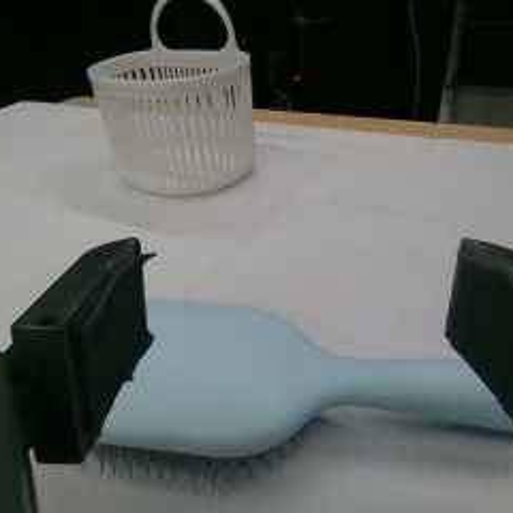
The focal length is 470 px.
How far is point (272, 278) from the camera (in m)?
0.275
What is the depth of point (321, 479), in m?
0.172
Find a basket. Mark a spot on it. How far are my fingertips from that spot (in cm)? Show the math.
Where the fingertips would meet: pixel (296, 283), depth ≈ 11.2 cm
Basket: pixel (174, 92), depth ≈ 31.8 cm
Ahead = object depth − fingertip depth = 31.8 − 11.2 = 20.6 cm
Right of the fingertips ≈ -6.8 cm
Down from the fingertips ≈ -11.9 cm
Total distance = √(ahead² + right² + down²) = √(20.6² + (-6.8)² + (-11.9)²) = 24.7 cm
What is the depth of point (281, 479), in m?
0.173
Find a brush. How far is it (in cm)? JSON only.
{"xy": [227, 390], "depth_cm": 16.4}
